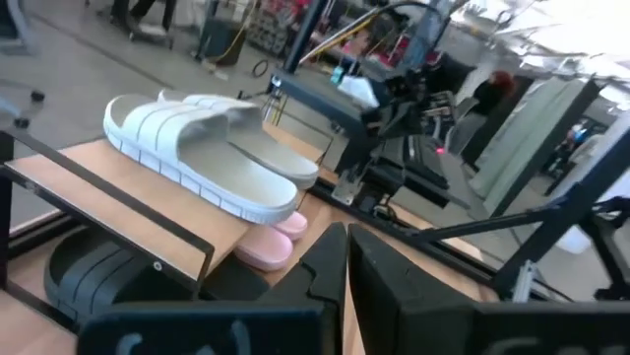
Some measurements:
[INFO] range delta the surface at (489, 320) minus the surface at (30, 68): -210.2 centimetres
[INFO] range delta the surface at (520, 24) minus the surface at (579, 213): 258.3 centimetres
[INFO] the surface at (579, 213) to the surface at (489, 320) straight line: 85.8 centimetres
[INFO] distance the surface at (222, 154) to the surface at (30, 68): 264.9 centimetres
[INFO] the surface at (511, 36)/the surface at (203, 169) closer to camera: the surface at (203, 169)
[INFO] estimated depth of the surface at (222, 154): 37.2 centimetres
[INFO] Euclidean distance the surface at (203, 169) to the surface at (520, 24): 402.3 centimetres
